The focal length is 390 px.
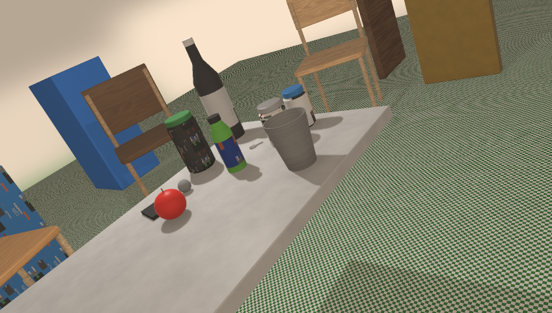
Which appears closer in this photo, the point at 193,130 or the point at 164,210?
the point at 164,210

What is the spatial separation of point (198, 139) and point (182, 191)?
142 millimetres

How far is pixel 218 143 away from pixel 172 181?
0.720 ft

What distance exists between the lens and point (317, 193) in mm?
694

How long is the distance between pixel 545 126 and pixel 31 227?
8.500 feet

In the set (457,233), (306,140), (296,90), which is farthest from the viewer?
(457,233)

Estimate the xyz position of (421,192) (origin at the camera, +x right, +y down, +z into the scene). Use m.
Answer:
(0.613, 0.149, 1.641)

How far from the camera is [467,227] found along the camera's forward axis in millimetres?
1366

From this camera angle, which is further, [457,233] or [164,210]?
[457,233]

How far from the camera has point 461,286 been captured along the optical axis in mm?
1166

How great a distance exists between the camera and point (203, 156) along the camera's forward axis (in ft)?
3.236

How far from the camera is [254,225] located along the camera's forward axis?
67.4 cm

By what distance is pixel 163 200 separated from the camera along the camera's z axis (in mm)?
786

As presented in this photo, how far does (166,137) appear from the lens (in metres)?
2.220

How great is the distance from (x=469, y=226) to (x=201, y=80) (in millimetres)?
1035

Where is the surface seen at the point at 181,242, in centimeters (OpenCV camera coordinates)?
(-17.5, 15.9, 71.9)

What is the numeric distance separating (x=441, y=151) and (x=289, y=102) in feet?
3.875

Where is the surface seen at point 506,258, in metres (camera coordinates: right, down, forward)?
(0.703, 0.311, 1.191)

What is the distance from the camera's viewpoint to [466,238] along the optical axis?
132.3 cm

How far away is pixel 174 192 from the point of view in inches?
31.51

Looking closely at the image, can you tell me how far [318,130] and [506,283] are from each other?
72.4 centimetres

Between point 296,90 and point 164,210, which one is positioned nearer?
point 164,210

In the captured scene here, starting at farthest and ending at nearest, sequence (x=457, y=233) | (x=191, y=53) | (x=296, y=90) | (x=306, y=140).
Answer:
(x=457, y=233) → (x=191, y=53) → (x=296, y=90) → (x=306, y=140)
